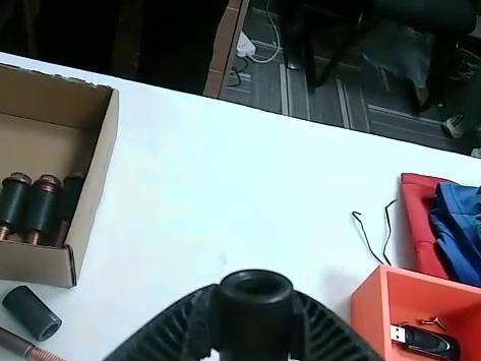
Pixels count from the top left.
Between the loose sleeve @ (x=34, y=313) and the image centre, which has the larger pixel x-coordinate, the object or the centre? the centre
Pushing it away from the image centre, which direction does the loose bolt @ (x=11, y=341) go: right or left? left
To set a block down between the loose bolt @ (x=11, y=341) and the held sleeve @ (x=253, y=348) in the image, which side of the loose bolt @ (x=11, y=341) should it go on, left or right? right
